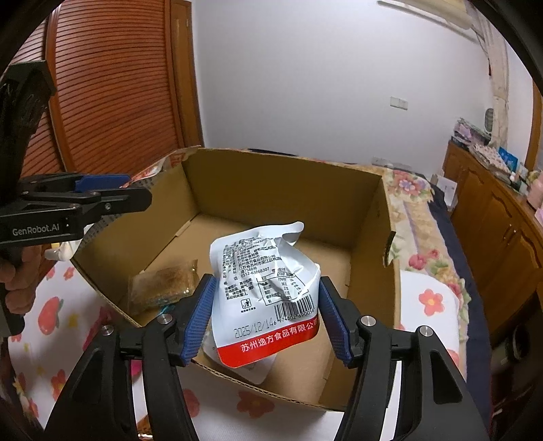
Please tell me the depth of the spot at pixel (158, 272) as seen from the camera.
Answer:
about 24 centimeters
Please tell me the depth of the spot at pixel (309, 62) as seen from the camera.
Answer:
about 137 centimeters
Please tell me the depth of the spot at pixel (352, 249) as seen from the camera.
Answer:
about 28 centimeters
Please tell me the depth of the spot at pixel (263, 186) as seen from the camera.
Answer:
about 29 centimeters
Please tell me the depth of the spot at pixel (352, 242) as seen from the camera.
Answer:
about 28 centimeters
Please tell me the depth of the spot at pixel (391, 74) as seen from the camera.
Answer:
about 118 centimeters
